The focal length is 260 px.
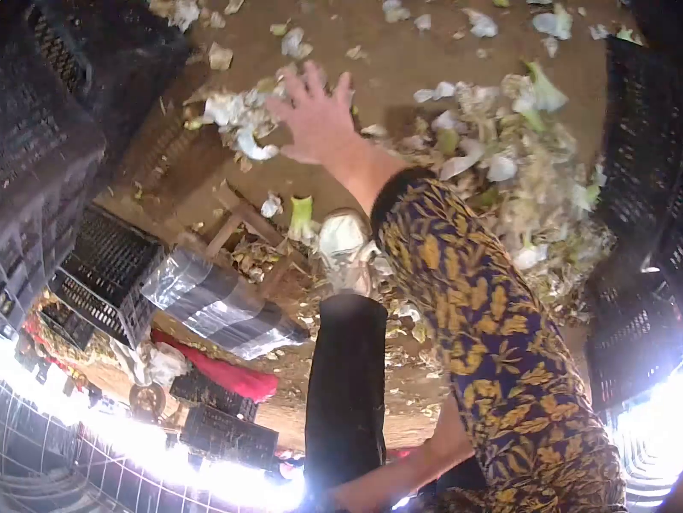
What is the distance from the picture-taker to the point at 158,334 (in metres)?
0.953

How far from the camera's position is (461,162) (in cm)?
35.0

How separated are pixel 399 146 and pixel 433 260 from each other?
0.970ft

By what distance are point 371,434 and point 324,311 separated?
240 mm

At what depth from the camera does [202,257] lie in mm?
349

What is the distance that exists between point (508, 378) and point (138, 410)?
273.0 cm

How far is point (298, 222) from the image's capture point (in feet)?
1.714

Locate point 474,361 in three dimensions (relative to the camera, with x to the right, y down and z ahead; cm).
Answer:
(7.8, 5.9, 13.0)

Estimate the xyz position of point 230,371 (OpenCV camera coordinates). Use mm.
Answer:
(-544, 558, 1114)

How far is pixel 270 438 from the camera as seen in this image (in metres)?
1.041

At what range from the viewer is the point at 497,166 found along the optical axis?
34.5 centimetres

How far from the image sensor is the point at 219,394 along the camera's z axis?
3.452 ft

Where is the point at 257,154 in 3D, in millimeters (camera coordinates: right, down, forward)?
(-145, -181, 423)

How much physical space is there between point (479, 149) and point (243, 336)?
0.539 metres

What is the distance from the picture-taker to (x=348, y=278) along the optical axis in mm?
509

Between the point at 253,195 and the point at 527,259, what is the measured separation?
21.02 inches

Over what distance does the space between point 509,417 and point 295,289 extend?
0.616 meters

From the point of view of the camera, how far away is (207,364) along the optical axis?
43.28 inches
